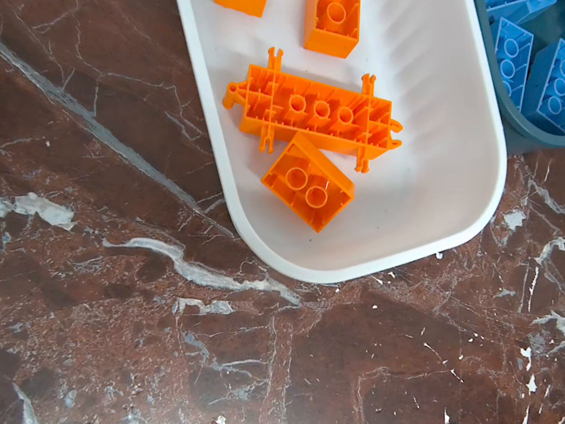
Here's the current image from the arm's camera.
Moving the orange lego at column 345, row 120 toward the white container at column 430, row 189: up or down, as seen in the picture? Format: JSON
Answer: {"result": "down"}
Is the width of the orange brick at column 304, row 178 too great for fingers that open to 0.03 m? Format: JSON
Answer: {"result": true}
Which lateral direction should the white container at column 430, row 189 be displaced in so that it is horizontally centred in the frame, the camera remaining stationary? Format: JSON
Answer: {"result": "left"}
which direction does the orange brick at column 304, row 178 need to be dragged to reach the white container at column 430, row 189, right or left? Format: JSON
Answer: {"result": "right"}
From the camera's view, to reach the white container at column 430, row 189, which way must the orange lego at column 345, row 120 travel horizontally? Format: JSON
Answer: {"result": "right"}
